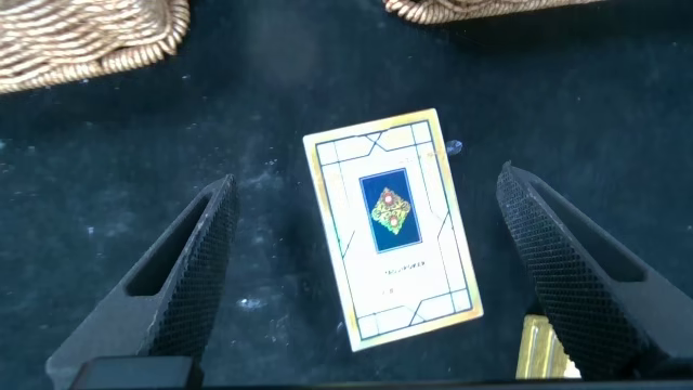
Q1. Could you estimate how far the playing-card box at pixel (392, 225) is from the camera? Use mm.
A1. 157 mm

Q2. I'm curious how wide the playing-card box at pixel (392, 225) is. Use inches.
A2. 2.5 in

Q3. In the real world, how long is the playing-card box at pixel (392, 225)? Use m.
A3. 0.097 m

